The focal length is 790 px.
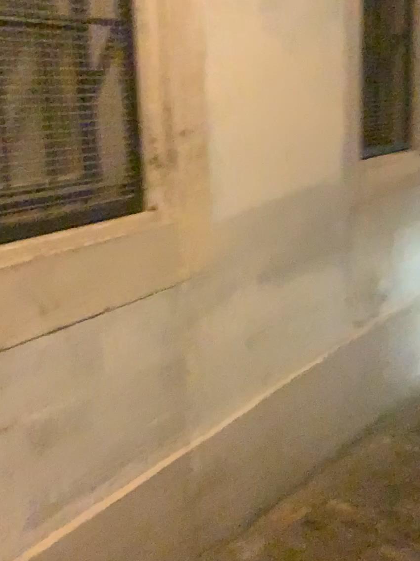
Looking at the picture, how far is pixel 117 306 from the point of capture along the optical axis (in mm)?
1821

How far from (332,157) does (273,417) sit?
953 mm

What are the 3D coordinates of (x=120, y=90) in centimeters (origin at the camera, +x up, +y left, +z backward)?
(45, 21, -189)

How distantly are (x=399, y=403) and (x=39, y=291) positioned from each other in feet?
7.91

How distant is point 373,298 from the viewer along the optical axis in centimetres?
330

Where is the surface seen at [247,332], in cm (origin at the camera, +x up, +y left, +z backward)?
(-15, -11, -239)

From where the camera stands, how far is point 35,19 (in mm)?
1639

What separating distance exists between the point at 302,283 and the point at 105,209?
1012mm

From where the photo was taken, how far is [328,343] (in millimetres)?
2923

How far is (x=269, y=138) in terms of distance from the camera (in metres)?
2.40

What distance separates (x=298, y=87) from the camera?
8.36 feet

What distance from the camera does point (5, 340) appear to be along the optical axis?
152 centimetres

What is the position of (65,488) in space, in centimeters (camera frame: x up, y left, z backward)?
(-45, 31, -172)

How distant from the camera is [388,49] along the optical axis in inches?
136

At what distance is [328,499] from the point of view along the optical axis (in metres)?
2.63
